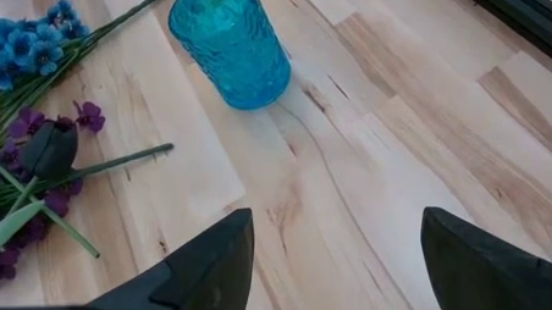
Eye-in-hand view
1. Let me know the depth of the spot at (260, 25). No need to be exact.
28 cm
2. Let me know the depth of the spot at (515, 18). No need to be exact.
28 cm
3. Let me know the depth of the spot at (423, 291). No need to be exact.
22 cm
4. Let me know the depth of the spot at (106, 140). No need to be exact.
37 cm
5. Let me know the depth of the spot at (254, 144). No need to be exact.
31 cm
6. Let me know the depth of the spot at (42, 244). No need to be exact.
33 cm
